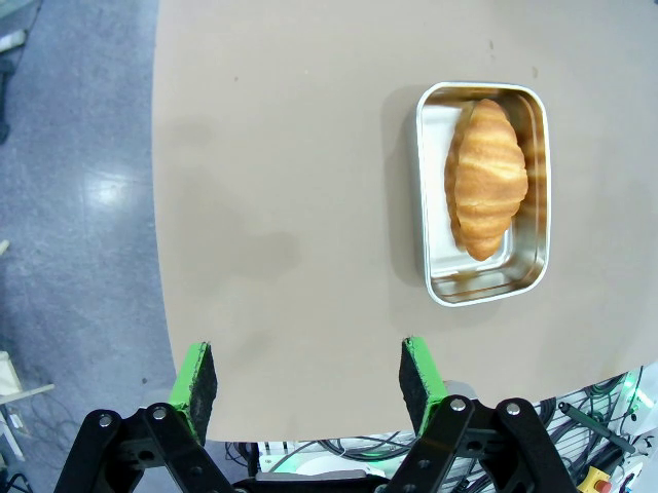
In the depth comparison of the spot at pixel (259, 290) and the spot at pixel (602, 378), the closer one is the spot at pixel (259, 290).
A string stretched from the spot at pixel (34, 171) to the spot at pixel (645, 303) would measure 1683 mm.
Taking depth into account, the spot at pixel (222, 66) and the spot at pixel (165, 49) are 58 mm apart.
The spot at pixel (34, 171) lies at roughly 1014 mm from the camera.
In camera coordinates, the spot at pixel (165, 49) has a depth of 274 mm.
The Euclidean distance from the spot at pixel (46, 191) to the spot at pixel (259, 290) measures 1191 mm.
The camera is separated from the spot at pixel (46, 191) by 1040 mm.
